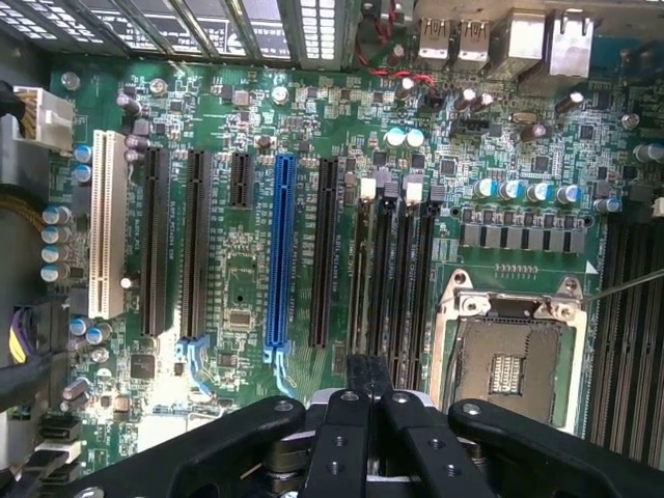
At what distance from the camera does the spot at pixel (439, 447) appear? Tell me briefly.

Approximately 9 cm.

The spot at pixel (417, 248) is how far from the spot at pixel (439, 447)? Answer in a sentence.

My estimate is 12 cm.

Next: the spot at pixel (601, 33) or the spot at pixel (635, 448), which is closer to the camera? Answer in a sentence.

I'd say the spot at pixel (601, 33).

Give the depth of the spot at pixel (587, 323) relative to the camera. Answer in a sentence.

It's about 20 cm away.

